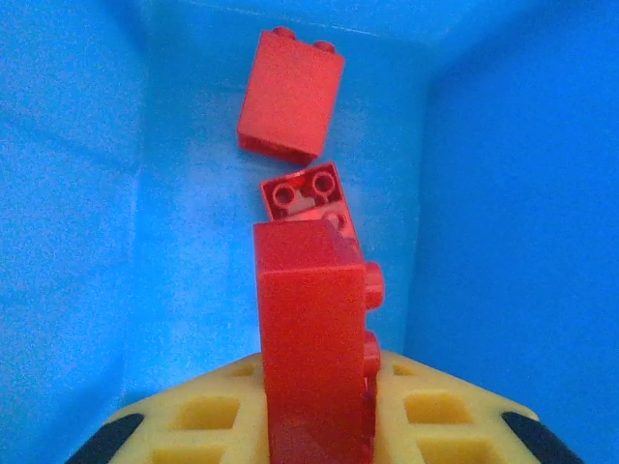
**How far away does the blue tray at [77, 193] sit from the point where this was shot? A rough figure will do.**
Depth: 4in.

**Depth to the surface at [48, 165], please. A rough figure will do.**
That's 4in.

**Is it the surface at [476, 324] or the surface at [444, 248] that's farther from the camera?**
The surface at [444, 248] is further away.

**I want to know how far the surface at [13, 149] is from the camera. A rough figure will do.**
Close to 3in.

